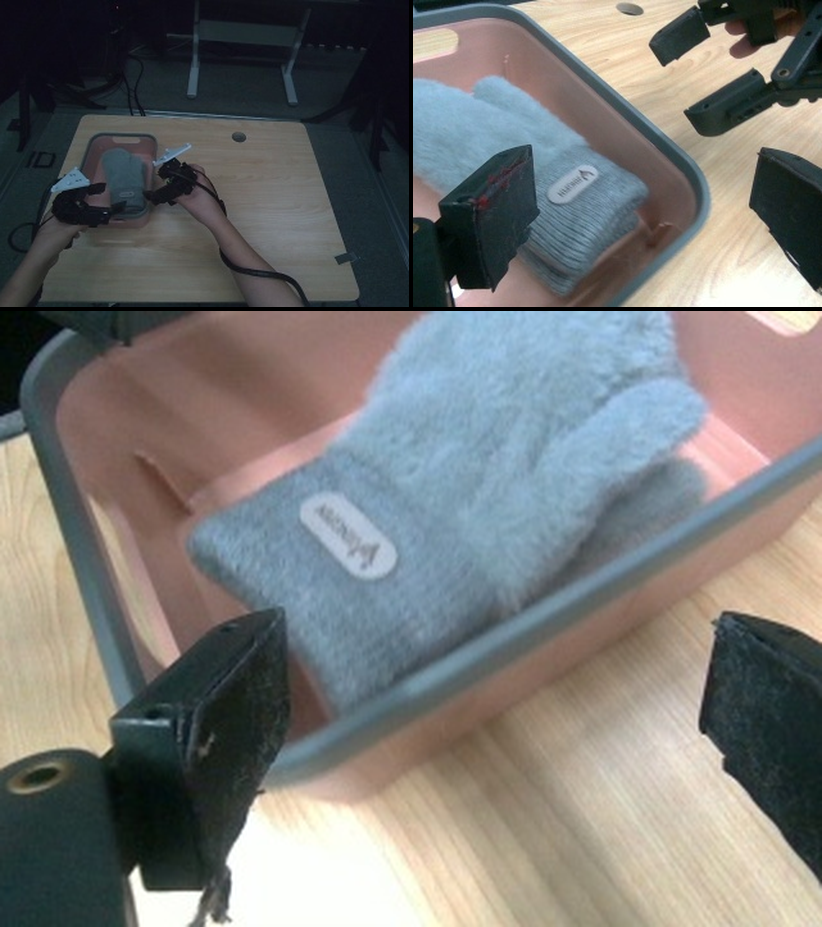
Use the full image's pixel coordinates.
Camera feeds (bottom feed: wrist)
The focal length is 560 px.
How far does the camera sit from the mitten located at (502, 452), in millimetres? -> 183 mm.
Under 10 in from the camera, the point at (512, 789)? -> Yes.
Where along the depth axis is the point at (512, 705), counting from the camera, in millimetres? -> 209 mm.
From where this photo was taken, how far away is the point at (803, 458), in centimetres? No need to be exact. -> 14 cm.
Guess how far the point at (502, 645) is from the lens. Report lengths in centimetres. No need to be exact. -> 13 cm.
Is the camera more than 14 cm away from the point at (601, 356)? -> Yes.
